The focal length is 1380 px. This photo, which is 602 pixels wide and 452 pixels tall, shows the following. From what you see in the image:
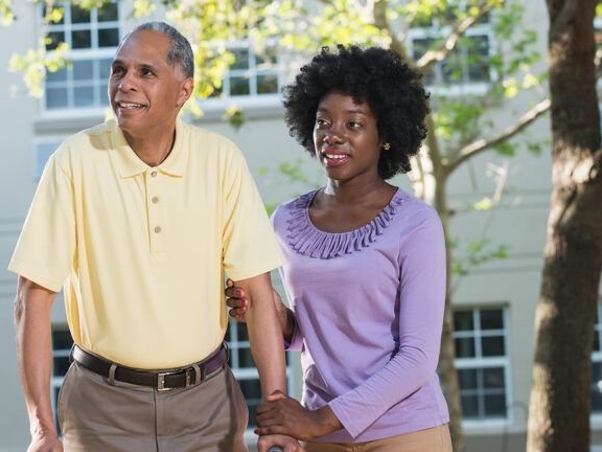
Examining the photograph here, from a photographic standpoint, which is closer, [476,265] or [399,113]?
[399,113]

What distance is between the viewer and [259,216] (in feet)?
12.8

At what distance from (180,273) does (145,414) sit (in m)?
0.39

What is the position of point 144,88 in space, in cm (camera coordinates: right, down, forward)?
(-42, -37, 369)

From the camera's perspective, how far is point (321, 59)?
452cm

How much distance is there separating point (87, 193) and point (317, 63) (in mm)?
1130

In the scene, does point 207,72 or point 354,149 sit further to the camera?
point 207,72

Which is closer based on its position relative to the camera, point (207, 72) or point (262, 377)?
point (262, 377)

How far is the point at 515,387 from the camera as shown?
631 inches

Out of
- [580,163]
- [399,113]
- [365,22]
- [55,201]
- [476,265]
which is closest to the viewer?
[55,201]

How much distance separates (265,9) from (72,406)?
8.31 m

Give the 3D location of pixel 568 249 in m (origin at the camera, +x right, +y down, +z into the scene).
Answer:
(1.60, 0.14, 8.29)

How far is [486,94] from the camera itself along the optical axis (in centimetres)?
1402

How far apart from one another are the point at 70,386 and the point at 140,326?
280mm

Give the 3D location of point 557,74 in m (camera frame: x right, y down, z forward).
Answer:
(1.58, -0.93, 8.52)

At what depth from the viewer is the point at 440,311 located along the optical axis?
4067 millimetres

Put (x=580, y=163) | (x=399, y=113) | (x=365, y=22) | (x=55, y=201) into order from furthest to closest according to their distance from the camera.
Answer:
(x=365, y=22)
(x=580, y=163)
(x=399, y=113)
(x=55, y=201)

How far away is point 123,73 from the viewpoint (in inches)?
146

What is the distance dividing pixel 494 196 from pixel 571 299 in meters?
7.83

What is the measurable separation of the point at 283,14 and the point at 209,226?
27.2 feet

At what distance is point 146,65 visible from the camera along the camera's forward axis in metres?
3.71

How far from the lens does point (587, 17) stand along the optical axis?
835cm

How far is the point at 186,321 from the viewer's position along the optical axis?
12.2ft
